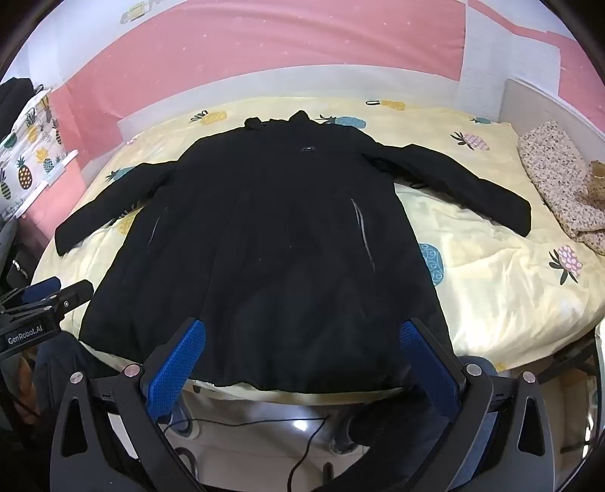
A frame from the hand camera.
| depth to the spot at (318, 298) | 24cm. |
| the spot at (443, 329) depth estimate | 21cm. |
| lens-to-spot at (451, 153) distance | 54cm. |
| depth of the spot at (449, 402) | 5cm. |
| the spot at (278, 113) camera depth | 72cm. |
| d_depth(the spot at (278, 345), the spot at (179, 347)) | 13cm. |
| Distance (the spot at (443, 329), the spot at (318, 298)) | 14cm. |
